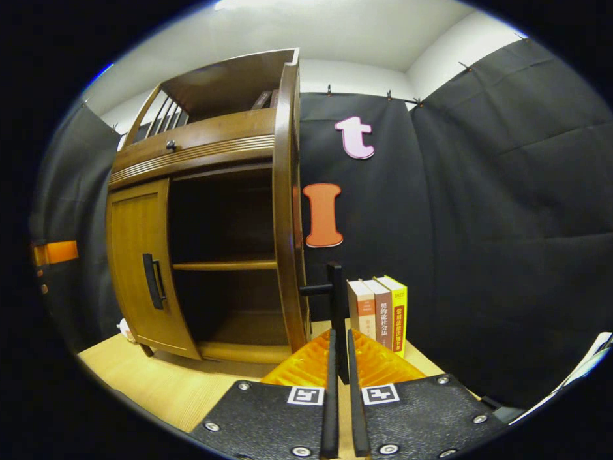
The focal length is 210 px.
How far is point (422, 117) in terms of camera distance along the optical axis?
102.4 centimetres

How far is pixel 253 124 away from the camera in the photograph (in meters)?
0.412

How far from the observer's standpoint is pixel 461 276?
0.749 m

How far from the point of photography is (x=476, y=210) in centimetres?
68.0

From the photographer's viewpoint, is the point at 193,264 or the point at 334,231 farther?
the point at 334,231

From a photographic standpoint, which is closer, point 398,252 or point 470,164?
point 470,164

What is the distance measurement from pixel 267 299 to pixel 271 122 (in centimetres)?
74.3

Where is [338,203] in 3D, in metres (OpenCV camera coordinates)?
(0.155, -0.148, 0.999)

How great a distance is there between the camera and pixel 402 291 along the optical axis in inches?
17.28

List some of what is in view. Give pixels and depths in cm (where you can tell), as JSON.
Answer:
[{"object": "shelf", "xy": [224, 265], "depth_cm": 42.1}, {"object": "wooden table", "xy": [158, 385]}]

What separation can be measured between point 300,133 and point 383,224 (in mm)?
716

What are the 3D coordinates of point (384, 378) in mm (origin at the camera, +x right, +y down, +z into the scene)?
(33, 78, 68)

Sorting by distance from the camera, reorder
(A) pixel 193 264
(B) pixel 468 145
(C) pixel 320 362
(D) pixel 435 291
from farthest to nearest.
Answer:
(D) pixel 435 291, (B) pixel 468 145, (A) pixel 193 264, (C) pixel 320 362

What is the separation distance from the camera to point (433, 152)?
952 millimetres

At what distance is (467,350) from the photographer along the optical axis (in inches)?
23.23

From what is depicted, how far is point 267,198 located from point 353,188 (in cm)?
44.3

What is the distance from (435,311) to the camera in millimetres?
890

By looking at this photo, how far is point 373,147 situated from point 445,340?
1.268 metres
